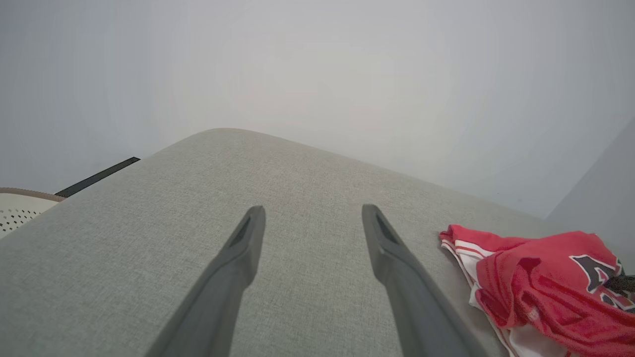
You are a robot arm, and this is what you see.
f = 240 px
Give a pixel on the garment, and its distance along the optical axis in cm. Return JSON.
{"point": [539, 281], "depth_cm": 20.6}

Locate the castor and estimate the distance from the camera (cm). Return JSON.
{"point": null, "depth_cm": null}

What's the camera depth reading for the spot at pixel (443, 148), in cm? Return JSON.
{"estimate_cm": 66.5}

